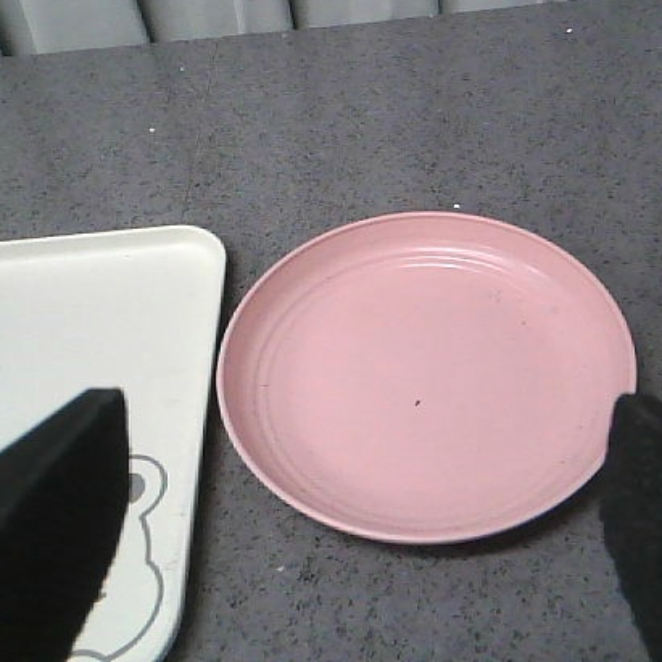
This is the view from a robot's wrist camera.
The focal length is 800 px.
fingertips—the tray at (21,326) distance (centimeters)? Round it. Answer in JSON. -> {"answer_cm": 39}
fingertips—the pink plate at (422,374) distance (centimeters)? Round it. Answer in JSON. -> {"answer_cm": 29}
